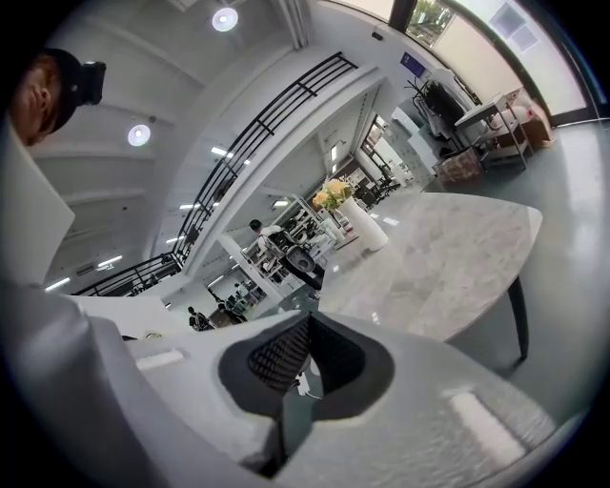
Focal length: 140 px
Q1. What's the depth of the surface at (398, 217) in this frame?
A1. roughly 67.0 cm

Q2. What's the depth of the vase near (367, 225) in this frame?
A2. roughly 56.9 cm

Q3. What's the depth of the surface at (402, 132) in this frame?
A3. roughly 266.3 cm

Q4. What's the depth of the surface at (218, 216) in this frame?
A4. roughly 346.9 cm

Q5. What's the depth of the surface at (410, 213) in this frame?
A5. roughly 60.6 cm

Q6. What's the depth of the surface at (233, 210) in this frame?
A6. roughly 339.9 cm

